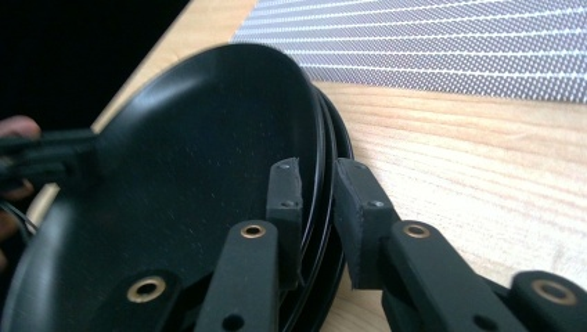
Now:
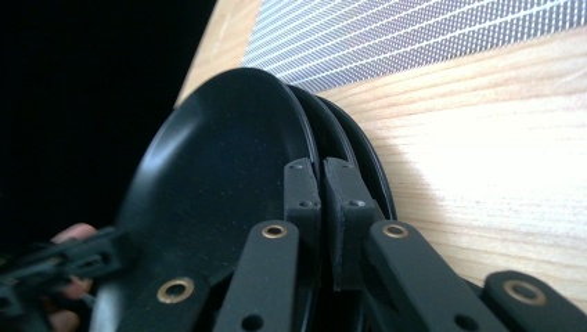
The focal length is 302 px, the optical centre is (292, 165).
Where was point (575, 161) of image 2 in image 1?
[496, 200]
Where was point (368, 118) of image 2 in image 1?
[349, 118]
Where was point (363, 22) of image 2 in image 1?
[364, 32]
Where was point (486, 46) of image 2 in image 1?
[462, 90]
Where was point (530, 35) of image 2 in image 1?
[496, 94]
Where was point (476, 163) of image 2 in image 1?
[427, 183]
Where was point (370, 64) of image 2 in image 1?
[364, 71]
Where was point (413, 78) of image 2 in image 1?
[397, 96]
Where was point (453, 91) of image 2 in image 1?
[426, 119]
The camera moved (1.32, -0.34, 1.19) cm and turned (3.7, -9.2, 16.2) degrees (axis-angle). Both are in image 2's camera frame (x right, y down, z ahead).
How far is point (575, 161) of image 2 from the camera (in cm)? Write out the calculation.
Match in image 1: (496, 200)
Lens distortion: small
With the camera's turn undone = (496, 200) rotated by (-3.7, 9.2, -16.2) degrees = (581, 152)
Shift in y = 152 - 161 = -9 px, too small to triangulate
Estimated depth: about 9.2 cm
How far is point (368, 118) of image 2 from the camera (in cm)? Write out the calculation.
Match in image 1: (349, 118)
Lens distortion: small
With the camera's turn undone = (349, 118) rotated by (-3.7, 9.2, -16.2) degrees = (386, 115)
Shift in x = 386 - 368 = 18 px
Pixels from centre = 386 - 292 = 94 px
Depth = (focal length * move right - pixels from centre * move ahead) / shift = (302 * 1.32 - 94 * 1.19) / 18 = (398.64 - 111.86) / 18 = 286.78 / 18 = 15.9 cm
